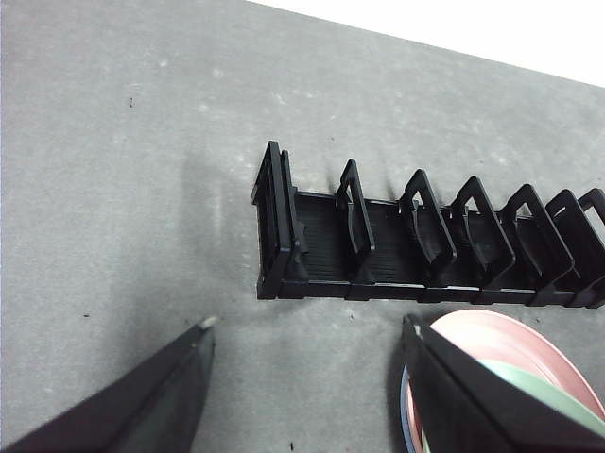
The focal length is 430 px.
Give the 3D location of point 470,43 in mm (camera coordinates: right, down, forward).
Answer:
(291, -334, 784)

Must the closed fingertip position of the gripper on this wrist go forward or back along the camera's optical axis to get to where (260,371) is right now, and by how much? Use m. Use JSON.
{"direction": "forward", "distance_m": 0.216}

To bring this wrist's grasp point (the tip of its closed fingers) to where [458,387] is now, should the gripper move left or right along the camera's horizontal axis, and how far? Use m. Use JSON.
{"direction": "right", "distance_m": 0.028}

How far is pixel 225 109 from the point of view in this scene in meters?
0.51

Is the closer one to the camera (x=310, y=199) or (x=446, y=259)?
(x=446, y=259)

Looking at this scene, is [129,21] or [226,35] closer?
[129,21]

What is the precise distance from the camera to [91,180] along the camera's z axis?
39.5 centimetres

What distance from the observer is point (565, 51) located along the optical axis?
32.37 inches

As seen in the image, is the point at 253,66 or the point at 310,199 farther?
the point at 253,66

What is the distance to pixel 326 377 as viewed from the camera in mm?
353

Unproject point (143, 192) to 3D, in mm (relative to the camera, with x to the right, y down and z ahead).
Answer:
(-157, -32, 405)

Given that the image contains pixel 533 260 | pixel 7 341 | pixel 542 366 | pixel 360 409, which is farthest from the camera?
pixel 533 260

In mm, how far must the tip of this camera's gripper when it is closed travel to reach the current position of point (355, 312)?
281

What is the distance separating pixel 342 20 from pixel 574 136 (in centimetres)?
43.9

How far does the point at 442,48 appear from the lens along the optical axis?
779mm

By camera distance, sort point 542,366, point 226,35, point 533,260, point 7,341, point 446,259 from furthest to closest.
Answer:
point 226,35 > point 533,260 > point 542,366 > point 446,259 > point 7,341

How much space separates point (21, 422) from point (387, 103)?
1.801 ft

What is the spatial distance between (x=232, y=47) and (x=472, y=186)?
36.6 centimetres

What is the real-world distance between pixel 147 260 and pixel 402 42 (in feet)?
1.95

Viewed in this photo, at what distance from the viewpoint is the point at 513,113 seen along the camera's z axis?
2.348ft

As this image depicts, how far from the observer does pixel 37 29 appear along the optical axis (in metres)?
0.49

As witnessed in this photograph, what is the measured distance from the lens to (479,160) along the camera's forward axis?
606mm

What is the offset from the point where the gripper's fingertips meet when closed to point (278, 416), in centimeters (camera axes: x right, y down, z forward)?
(-2.5, 11.3, 20.1)

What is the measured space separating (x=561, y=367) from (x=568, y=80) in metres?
0.70

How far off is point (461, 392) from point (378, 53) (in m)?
0.70

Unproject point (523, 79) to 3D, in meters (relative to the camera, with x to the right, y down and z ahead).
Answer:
(0.397, -0.275, 0.804)

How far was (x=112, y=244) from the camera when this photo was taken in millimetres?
364
